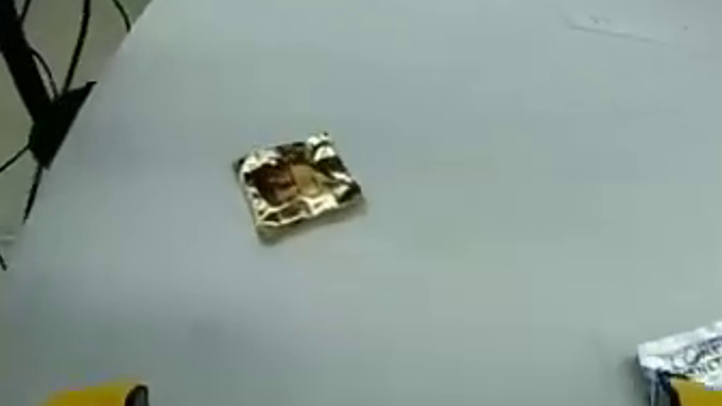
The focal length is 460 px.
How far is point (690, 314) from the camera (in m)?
0.230
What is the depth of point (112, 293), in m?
0.199
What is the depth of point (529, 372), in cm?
20.2
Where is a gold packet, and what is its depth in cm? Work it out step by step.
Pixel: (297, 183)
Opposite edges: (247, 200), (343, 162)
Apparent size = sqrt((343 - 247)^2 + (200 - 162)^2) = 103 px
Physical size ≈ 6.2 cm
Depth = focal length * physical size / apparent size = 460 * 6.2 / 103 = 27.7 cm
